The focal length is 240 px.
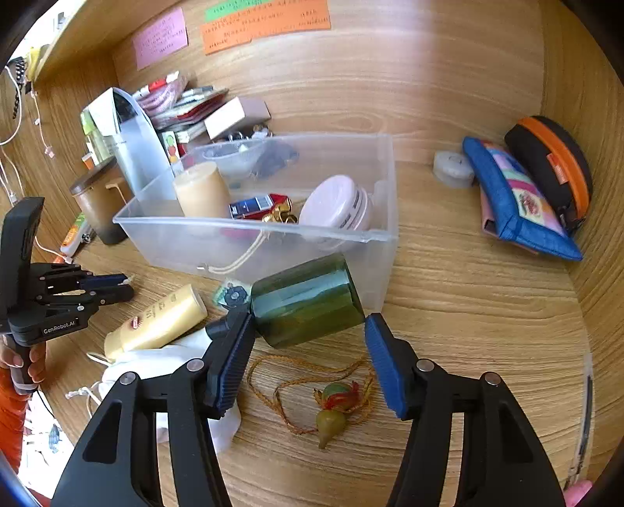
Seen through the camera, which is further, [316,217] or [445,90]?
[445,90]

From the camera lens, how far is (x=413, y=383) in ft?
0.22

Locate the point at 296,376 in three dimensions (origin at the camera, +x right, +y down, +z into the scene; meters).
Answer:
(-0.008, 0.077, 0.146)

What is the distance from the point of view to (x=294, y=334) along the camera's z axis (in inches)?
4.70

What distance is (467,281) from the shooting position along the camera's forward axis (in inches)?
6.92

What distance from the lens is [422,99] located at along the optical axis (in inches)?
9.85

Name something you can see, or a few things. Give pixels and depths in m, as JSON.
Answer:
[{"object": "dark green bottle", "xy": [308, 300], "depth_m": 0.114}]

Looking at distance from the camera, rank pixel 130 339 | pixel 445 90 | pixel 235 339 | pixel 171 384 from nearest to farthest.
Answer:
1. pixel 171 384
2. pixel 235 339
3. pixel 130 339
4. pixel 445 90

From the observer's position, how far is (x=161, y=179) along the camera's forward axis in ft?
0.78

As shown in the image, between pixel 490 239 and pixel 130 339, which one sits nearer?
pixel 130 339

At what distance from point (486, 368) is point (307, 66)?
1.308 feet

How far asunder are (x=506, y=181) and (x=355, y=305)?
0.688 feet

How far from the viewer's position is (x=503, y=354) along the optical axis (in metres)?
0.13

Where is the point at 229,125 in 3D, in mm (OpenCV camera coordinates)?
(-109, -187, 287)

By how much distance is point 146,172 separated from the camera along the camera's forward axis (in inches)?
12.62

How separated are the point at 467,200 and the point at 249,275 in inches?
10.71

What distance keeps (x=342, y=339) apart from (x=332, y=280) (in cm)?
6.7

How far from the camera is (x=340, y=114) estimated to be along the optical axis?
0.31 metres
